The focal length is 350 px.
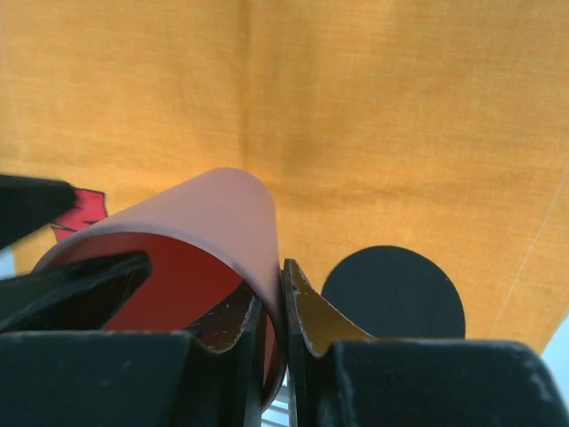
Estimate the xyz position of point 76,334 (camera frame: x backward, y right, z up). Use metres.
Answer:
(-0.034, -0.021, -0.012)

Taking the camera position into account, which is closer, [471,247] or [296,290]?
[296,290]

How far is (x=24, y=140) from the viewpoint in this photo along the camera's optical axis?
337mm

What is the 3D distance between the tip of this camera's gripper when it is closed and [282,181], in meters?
0.153

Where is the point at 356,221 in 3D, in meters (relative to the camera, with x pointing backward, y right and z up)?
(-0.294, 0.060, -0.004)

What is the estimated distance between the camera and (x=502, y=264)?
282mm

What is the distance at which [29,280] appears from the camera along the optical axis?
0.085 meters

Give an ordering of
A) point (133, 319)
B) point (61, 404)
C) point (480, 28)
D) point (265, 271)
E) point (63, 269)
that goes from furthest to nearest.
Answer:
1. point (480, 28)
2. point (133, 319)
3. point (265, 271)
4. point (63, 269)
5. point (61, 404)

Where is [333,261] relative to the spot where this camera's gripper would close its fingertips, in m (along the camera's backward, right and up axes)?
(-0.168, 0.048, -0.021)

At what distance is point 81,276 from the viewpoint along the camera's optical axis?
3.79 inches

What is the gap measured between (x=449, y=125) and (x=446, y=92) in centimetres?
2.3

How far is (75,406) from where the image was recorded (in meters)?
0.030

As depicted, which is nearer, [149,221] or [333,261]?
[149,221]

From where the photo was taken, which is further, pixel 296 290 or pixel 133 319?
pixel 133 319

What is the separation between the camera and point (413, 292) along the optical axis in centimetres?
31.1

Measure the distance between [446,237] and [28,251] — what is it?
1.460 ft

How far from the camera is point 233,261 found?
0.333ft

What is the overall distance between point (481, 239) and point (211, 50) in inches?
10.22

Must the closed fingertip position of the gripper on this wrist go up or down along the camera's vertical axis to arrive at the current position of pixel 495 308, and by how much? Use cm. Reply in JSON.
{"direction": "down", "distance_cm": 6.0}

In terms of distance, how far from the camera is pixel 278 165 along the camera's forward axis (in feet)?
0.947

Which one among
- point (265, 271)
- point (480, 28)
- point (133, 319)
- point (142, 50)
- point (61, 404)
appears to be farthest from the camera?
point (142, 50)

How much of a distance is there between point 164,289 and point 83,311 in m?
0.067

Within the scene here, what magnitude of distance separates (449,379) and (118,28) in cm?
32.7

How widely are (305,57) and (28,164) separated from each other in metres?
0.297

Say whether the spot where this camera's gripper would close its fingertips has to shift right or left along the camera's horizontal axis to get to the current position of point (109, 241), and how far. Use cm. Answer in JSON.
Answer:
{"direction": "left", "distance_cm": 6.5}

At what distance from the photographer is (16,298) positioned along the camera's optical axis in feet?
0.260

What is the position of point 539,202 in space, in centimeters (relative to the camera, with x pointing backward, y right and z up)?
(-25.7, 19.0, 1.1)
